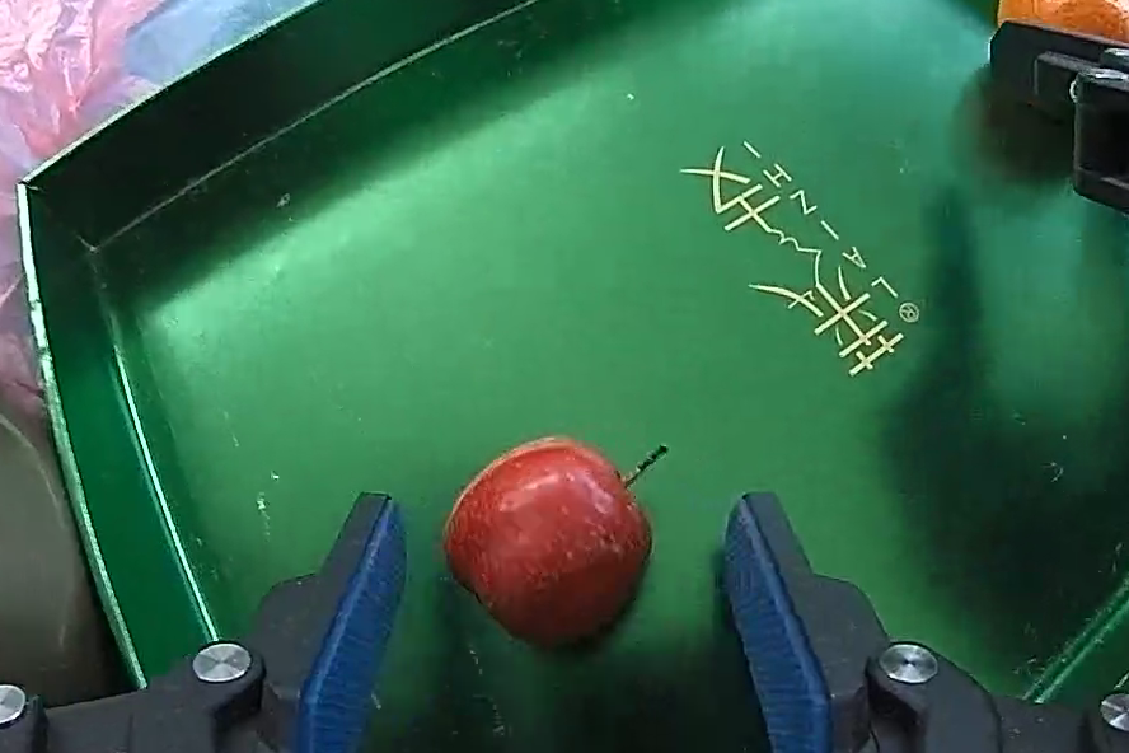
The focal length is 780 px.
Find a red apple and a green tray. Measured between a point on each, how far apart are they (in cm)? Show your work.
Red apple: at (549, 538), depth: about 11.7 cm
Green tray: at (429, 269), depth: about 17.5 cm
Difference across the image: about 5.3 cm
Depth difference = 17.5 - 11.7 = 5.8 cm
Total distance = sqrt(difference across the image^2 + depth difference^2) = sqrt(5.3^2 + 5.8^2) = 7.9 cm
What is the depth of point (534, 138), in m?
0.189
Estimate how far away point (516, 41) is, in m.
0.205
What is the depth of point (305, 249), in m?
0.180
